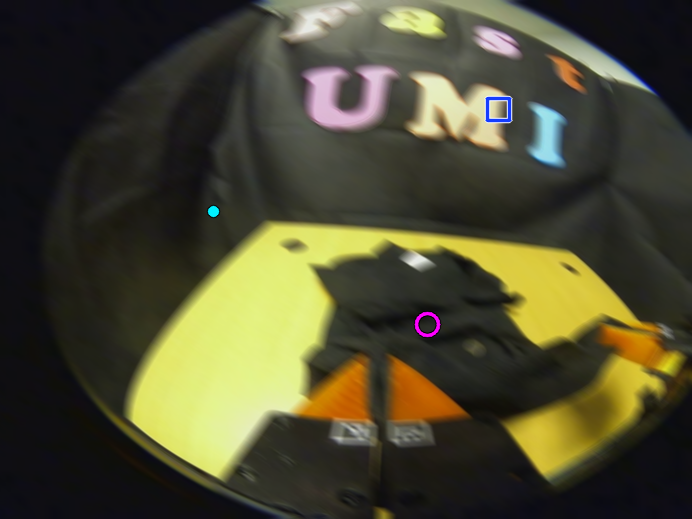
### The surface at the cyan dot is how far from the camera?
0.774m.

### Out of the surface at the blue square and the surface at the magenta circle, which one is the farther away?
The surface at the blue square.

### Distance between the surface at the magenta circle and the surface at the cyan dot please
0.862m.

